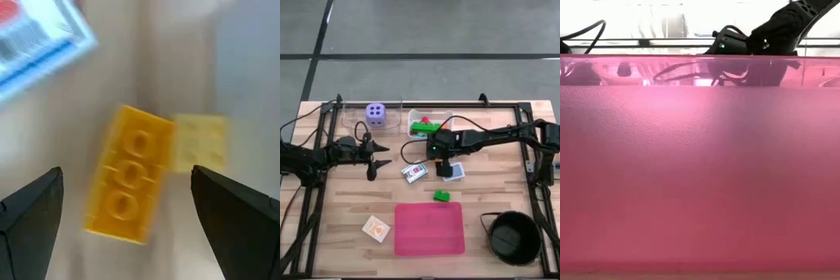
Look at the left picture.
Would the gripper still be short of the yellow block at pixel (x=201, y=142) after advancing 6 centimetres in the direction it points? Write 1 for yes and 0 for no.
0

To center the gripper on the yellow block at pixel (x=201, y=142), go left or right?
right

